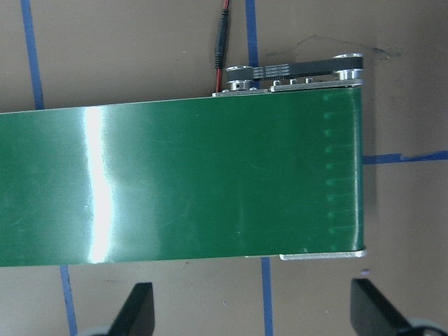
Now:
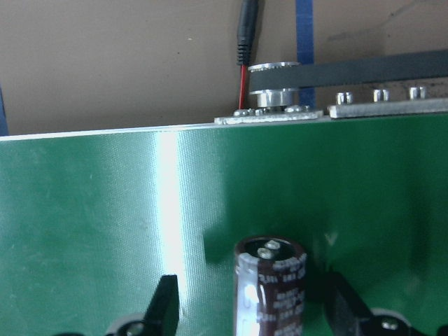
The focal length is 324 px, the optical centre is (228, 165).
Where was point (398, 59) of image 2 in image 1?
[300, 64]
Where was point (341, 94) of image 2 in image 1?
[275, 81]
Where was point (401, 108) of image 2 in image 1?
[302, 87]
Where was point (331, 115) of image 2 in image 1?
[271, 90]
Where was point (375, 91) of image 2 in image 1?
[291, 80]
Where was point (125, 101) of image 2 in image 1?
[139, 90]
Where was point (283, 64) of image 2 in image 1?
[244, 67]
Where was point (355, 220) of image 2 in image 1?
[284, 142]
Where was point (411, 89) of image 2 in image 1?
[306, 79]
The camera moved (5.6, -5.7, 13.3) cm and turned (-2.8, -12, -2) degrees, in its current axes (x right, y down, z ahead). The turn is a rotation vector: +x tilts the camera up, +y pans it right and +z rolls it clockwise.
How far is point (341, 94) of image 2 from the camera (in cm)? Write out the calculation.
Same point in image 1: (275, 81)
Lens distortion: small
Without the rotation = (275, 81) rotated by (2.8, 12, 2) degrees = (352, 62)
Parallax in y = 62 - 94 = -32 px
Pixels from centre = 62 - 165 = -103 px
Depth = (focal length · move down - pixels from centre · move ahead) / parallax = (324 · (-5.7) - (-103) · 13.3) / (-32) = (-1846.8 - (-1369.9)) / (-32) = -476.9 / (-32) = 14.9 cm
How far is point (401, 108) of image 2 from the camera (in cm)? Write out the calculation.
Same point in image 1: (302, 87)
Lens distortion: small
Without the rotation = (302, 87) rotated by (2.8, 12, 2) degrees = (383, 67)
Parallax in y = 67 - 108 = -41 px
Pixels from centre = 67 - 165 = -98 px
Depth = (focal length · move down - pixels from centre · move ahead) / parallax = (324 · (-5.7) - (-98) · 13.3) / (-41) = (-1846.8 - (-1303.4)) / (-41) = -543.4 / (-41) = 13.3 cm
